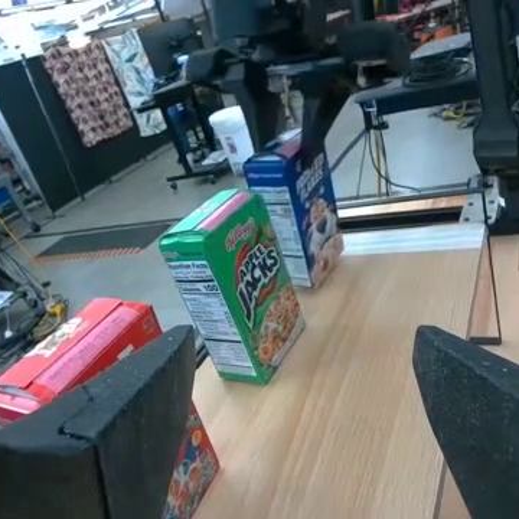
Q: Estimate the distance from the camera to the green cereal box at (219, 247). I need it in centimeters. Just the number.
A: 29.5
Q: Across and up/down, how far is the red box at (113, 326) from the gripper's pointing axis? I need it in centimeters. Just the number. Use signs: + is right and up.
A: [-8.0, -4.5]
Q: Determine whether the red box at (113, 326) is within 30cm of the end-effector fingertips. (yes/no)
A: Yes
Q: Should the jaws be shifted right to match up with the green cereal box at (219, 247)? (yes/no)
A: No
